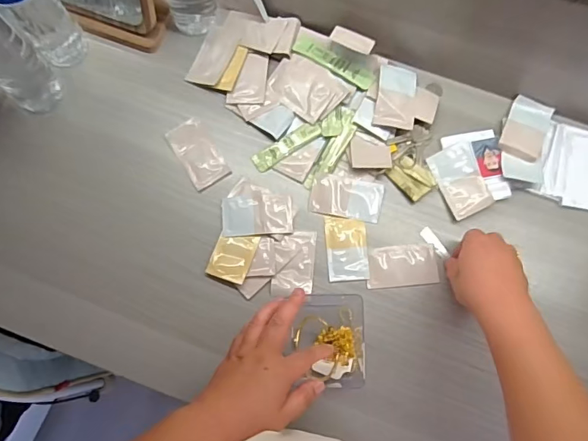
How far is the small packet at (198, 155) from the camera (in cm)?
57.3
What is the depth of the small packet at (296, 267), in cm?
55.4
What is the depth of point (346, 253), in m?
0.55
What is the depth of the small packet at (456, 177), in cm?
55.7
